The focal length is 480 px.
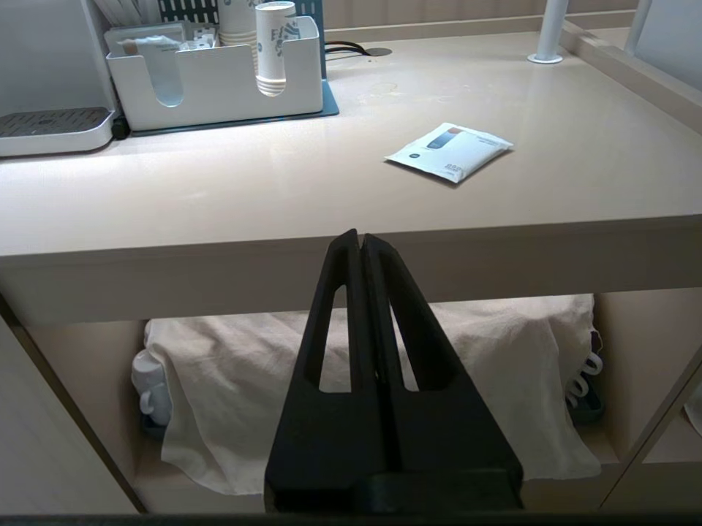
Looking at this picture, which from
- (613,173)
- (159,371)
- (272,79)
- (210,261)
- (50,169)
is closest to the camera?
(210,261)

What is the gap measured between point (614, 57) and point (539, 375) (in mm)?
508

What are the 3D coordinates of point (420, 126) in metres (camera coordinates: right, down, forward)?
(0.090, -0.181, 0.643)

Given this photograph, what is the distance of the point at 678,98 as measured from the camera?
2.083 feet

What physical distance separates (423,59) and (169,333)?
66.4 centimetres

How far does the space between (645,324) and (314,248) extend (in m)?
0.533

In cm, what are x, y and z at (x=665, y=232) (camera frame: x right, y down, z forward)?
(30.0, -2.9, 47.7)

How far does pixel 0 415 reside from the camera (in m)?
0.585

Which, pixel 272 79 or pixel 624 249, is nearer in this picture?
pixel 624 249

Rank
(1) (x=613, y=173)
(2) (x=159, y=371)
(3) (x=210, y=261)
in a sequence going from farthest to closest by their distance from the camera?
(2) (x=159, y=371), (1) (x=613, y=173), (3) (x=210, y=261)

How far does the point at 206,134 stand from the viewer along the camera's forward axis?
2.120 feet

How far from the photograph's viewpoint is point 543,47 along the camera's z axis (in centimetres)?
83.0

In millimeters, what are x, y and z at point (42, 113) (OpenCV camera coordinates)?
(-444, -216, 656)

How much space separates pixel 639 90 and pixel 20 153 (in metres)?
0.859

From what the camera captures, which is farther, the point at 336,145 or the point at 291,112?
the point at 291,112

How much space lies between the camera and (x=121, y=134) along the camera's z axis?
0.639 meters

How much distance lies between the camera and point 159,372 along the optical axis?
73.5 centimetres

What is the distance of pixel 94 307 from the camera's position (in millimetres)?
487

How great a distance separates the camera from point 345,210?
48.4 cm

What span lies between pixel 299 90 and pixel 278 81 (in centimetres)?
3.1

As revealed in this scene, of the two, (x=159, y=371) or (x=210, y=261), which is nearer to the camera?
(x=210, y=261)

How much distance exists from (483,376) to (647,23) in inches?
22.97

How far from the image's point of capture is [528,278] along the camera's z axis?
1.638ft
